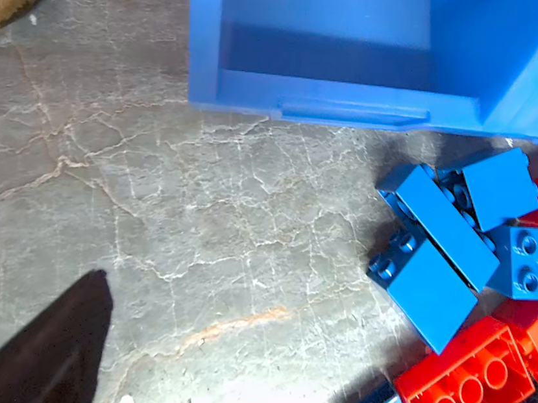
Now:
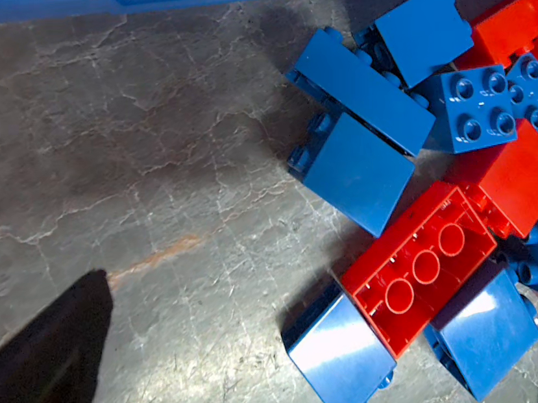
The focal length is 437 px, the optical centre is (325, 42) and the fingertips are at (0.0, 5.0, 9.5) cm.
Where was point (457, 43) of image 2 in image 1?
[526, 203]
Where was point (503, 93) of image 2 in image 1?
out of view
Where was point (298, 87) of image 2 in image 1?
[387, 203]
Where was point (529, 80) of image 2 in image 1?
out of view
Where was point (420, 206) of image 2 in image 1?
[472, 335]
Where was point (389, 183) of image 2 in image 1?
[454, 310]
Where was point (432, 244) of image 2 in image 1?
[478, 373]
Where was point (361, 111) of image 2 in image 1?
[440, 241]
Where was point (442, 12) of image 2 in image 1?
[518, 174]
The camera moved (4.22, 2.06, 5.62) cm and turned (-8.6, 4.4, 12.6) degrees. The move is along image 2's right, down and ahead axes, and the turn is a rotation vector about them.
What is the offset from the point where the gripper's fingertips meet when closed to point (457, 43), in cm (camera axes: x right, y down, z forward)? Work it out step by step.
Same point in image 1: (526, 203)
Lens distortion: small
Without the rotation = (526, 203) rotated by (8.6, -4.4, -12.6) degrees = (502, 88)
Shift in x = 502 - 457 = 45 px
Pixels from centre = 502 - 325 = 177 px
Depth = (focal length * move right - pixels from centre * move ahead) / shift = (437 * 4.22 - 177 * 5.62) / 45 = (1844.14 - 994.74) / 45 = 849.4 / 45 = 18.9 cm
Right of the camera = (x - centre x) * depth / focal length = (457 - 325) * 18.9 / 437 = 5.7 cm
Down from the camera = (y - centre y) * depth / focal length = (43 - 42) * 18.9 / 437 = 0.0 cm
Offset = (right, down, depth) - fingertips = (5.7, 0.0, 18.9) - (0.0, 5.0, 9.5) = (5.7, -5.0, 9.4) cm
Would closing now pinch that exact spot? no
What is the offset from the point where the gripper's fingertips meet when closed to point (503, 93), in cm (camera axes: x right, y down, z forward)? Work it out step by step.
Same point in image 1: out of view, so can't triangulate
Estimated depth ~ 18.8 cm
Right of the camera = (x - centre x) * depth / focal length = (503 - 325) * 18.8 / 437 = 7.7 cm
Down from the camera = (y - centre y) * depth / focal length = (93 - 42) * 18.8 / 437 = 2.2 cm
Offset = (right, down, depth) - fingertips = (7.7, 2.2, 18.8) - (0.0, 5.0, 9.5) = (7.7, -2.8, 9.3) cm
Would closing now pinch that exact spot? no
